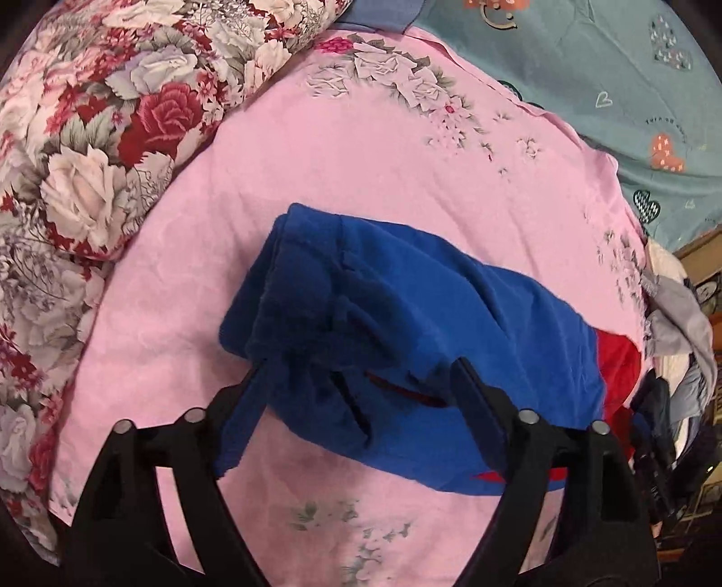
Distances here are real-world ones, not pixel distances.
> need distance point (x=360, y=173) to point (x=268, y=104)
13.3 cm
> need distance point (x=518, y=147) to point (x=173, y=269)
46.9 cm
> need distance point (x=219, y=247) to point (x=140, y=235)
7.3 cm
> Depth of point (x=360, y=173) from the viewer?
24.9 cm
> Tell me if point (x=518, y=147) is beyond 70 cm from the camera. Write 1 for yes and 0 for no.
0
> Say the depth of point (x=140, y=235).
16.4 cm
